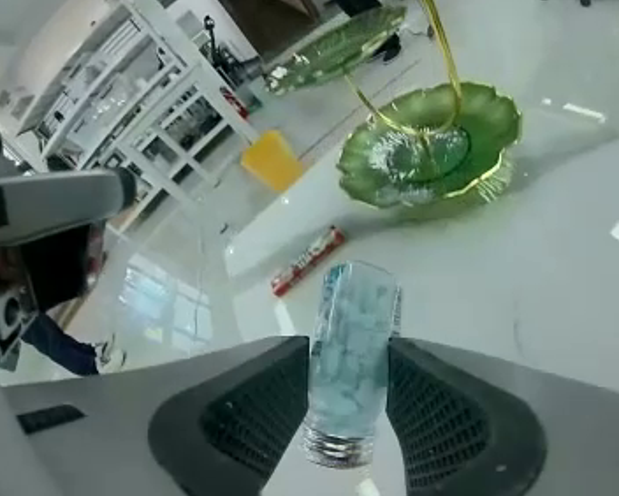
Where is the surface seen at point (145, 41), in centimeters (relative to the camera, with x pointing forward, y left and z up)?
(210.4, 181.5, 205.5)

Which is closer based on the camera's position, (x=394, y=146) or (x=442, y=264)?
(x=442, y=264)

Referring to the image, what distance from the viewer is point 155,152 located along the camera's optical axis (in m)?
2.954

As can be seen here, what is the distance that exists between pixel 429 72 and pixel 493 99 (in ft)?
4.321

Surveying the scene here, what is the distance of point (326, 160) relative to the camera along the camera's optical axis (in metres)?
0.468

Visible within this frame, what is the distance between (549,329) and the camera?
159 mm

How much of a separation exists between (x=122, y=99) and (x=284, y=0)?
4333mm

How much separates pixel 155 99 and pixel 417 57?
159.7 cm

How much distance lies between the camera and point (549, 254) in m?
0.181

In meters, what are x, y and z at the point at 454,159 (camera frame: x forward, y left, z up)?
(0.274, -0.172, 0.103)

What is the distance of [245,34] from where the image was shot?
4.181 metres

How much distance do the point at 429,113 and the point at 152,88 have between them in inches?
122.61

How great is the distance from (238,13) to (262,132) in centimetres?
424.0

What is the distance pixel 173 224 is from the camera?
2.282 m

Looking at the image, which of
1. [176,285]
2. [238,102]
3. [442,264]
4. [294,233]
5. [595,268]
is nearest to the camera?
[595,268]

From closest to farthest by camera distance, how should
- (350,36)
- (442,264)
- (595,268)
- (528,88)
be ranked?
1. (595,268)
2. (442,264)
3. (350,36)
4. (528,88)

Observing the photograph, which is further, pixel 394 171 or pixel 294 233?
pixel 294 233

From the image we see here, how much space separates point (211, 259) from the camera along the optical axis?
1.488m

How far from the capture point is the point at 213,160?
104.75 inches

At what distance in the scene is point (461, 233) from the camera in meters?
0.248

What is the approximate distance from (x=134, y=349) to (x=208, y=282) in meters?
0.756

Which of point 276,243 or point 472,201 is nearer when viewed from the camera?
point 472,201

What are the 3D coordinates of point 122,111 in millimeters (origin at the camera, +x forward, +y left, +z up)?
(2290, 1988, 1318)
